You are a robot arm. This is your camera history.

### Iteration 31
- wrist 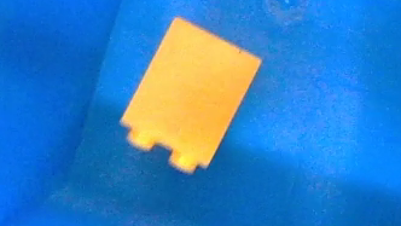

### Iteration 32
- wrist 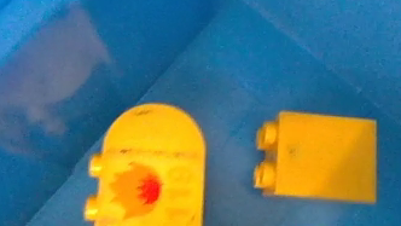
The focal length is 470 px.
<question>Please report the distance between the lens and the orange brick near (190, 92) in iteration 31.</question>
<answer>5.9 inches.</answer>
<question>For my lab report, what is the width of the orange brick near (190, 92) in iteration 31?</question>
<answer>1.2 inches.</answer>
